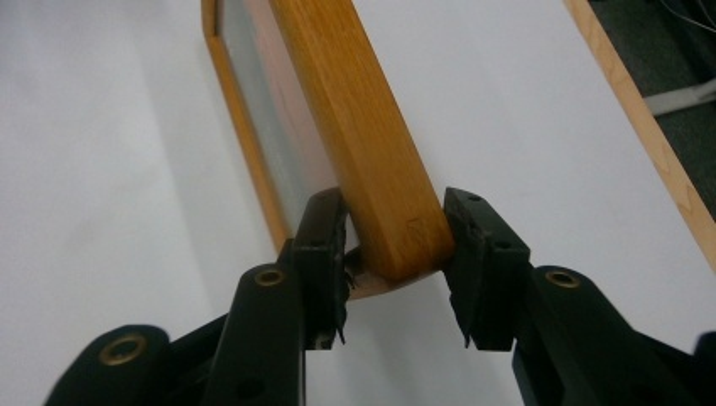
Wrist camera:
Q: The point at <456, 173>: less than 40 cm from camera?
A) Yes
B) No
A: A
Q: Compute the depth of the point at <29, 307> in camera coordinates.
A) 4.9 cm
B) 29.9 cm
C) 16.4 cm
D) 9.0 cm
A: C
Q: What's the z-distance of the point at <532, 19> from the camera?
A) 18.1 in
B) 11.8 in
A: B
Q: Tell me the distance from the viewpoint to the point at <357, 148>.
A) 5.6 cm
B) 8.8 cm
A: B
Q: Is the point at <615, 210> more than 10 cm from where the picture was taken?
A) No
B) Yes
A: B
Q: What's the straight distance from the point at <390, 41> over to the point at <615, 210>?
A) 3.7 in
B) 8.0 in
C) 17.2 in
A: B
